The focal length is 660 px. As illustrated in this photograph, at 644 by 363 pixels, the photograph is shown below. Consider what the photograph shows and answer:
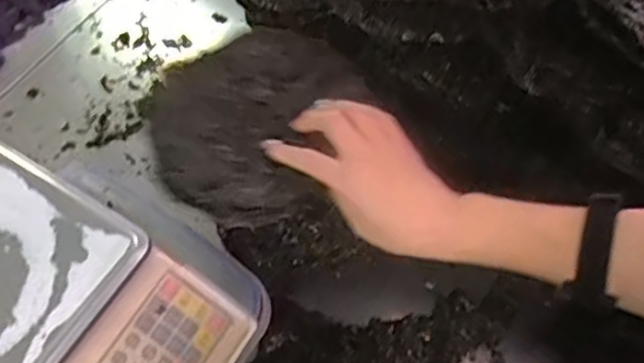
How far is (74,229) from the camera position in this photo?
1.740 feet

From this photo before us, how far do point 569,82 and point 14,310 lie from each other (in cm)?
46.3

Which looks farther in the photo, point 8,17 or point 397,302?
point 8,17

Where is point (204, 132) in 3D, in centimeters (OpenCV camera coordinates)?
(-10.5, -4.4, 59.2)

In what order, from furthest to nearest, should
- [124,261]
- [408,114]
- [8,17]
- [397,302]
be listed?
[8,17]
[397,302]
[408,114]
[124,261]

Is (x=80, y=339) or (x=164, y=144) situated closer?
(x=80, y=339)

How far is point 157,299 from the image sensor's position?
1.786 ft

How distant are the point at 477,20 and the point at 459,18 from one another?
0.02 metres

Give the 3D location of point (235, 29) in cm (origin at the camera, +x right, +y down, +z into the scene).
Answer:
(-13.2, -23.2, 101.1)

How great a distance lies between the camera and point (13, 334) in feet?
1.60

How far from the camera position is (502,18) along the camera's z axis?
0.54 meters

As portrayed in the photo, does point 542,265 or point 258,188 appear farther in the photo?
point 258,188

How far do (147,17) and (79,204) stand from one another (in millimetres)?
568

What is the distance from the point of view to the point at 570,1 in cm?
52.2

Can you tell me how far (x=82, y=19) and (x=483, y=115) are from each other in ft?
2.34

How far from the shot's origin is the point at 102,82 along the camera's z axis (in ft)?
3.18

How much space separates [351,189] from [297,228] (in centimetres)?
15.2

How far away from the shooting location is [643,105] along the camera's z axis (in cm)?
52.6

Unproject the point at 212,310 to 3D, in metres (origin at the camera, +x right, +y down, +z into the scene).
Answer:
(-0.094, 0.110, 0.566)

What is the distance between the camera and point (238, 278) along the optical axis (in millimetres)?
663

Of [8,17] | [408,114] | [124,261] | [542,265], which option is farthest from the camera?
[8,17]

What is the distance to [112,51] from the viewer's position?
3.278 feet

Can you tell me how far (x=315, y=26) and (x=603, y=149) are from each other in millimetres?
338
